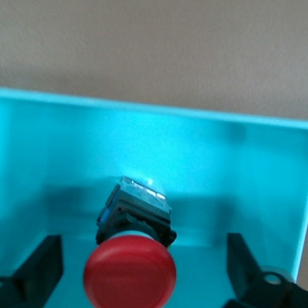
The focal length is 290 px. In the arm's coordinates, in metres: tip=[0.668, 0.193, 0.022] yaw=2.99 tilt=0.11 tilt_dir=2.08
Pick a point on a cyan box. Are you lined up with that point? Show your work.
Cyan box: at (13, 153)
Going straight down, the gripper lands at: (145, 241)
Offset right in the image ≈ -0.063 m
Offset up in the image ≈ 0.057 m
Image right, in the arm's axes = (cos(yaw), sin(yaw)) = (cos(2.99), sin(2.99)) = (-0.989, 0.151)
Image up, in the arm's axes = (-sin(yaw), cos(yaw)) = (-0.151, -0.989)
Move = offset right · image right + offset up · image up = -0.063 · (-0.989, 0.151) + 0.057 · (-0.151, -0.989) = (0.054, -0.066) m
Target = tip + move = (0.668, 0.193) + (0.054, -0.066) = (0.722, 0.127) m
Distance to move = √(0.054² + (-0.066)²) = 0.085 m
Lined up (within 0.02 m)? 0.085 ≥ 0.02, so no
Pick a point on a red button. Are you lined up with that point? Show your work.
Red button: at (130, 273)
Going straight down, the gripper lands at: (145, 241)
Offset right in the image ≈ -0.006 m
Offset up in the image ≈ 0.014 m, ignoring height (the point only appears below the landing spot because of the viewpoint)
Image right, in the arm's axes = (cos(yaw), sin(yaw)) = (cos(2.99), sin(2.99)) = (-0.989, 0.151)
Image up, in the arm's axes = (-sin(yaw), cos(yaw)) = (-0.151, -0.989)
Move = offset right · image right + offset up · image up = -0.006 · (-0.989, 0.151) + 0.014 · (-0.151, -0.989) = (0.004, -0.015) m
Target = tip + move = (0.668, 0.193) + (0.004, -0.015) = (0.672, 0.178) m
Distance to move = √(0.004² + (-0.015)²) = 0.016 m
Lined up (within 0.02 m)? 0.016 < 0.02, so yes
